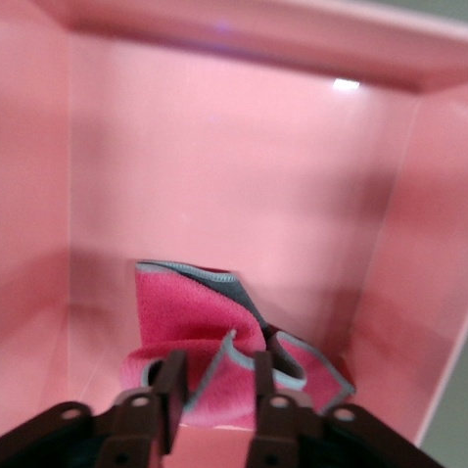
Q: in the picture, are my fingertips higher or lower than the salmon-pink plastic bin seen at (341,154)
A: lower
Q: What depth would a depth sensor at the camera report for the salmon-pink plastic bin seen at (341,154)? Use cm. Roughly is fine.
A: 25
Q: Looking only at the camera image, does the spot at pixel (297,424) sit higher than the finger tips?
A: no
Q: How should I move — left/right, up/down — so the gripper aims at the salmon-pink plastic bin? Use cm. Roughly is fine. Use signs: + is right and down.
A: [7, -10]
